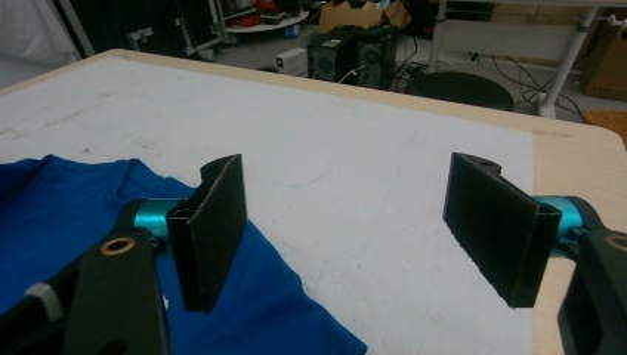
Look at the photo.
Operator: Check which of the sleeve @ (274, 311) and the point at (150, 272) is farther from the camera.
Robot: sleeve @ (274, 311)
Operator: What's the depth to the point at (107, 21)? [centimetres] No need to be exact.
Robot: 163
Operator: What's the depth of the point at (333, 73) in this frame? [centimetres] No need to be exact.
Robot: 165
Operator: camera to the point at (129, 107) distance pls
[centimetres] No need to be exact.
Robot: 49
